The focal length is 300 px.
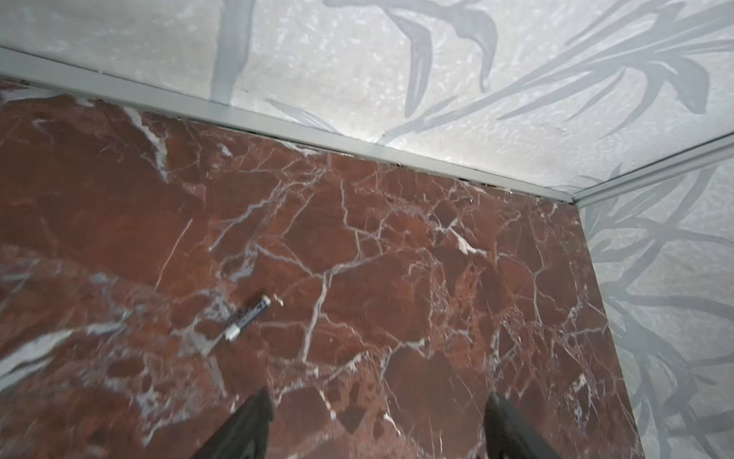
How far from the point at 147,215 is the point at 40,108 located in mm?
97

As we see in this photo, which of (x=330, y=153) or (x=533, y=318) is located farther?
(x=533, y=318)

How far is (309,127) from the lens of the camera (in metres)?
0.37

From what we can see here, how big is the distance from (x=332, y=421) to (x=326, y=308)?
0.10 m

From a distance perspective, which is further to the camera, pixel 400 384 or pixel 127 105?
pixel 400 384

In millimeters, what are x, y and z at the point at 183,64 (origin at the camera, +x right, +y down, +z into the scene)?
(-163, -137, 276)

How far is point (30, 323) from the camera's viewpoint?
0.20 meters

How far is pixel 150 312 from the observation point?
22.7cm

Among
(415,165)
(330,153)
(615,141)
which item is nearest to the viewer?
(330,153)

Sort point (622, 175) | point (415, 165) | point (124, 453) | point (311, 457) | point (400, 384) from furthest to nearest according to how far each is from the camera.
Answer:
point (622, 175)
point (415, 165)
point (400, 384)
point (311, 457)
point (124, 453)

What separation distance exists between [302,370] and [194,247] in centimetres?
13.8

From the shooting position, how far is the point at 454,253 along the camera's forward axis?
423 millimetres

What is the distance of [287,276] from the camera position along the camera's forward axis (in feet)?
0.95

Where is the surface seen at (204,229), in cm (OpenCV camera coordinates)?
(-14.0, 0.1, 26.2)

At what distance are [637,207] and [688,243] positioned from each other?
0.11m

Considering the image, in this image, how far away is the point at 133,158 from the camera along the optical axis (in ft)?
0.82

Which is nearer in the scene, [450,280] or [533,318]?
[450,280]

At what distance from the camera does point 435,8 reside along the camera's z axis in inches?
10.18

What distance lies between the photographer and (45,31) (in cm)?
23.7

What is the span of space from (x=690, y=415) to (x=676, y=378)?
0.06 meters

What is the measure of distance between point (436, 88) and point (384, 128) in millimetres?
83

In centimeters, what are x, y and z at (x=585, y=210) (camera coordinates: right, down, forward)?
(55.5, -4.3, 74.2)

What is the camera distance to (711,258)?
56.0 cm
